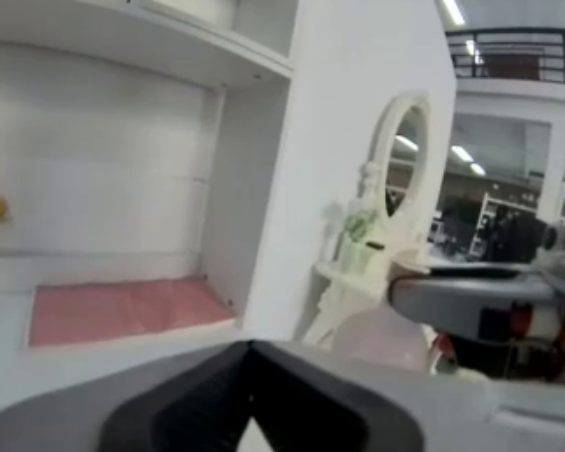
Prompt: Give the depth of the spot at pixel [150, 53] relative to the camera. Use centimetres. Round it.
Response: 42 centimetres

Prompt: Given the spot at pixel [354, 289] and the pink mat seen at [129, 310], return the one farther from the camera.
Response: The spot at pixel [354, 289]

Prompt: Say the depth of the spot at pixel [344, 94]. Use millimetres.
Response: 1018 millimetres

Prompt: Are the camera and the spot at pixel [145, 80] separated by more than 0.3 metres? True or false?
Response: True

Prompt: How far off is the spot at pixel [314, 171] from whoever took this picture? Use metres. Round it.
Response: 1.00 metres

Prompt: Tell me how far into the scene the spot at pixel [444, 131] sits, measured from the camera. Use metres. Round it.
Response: 2.03 metres

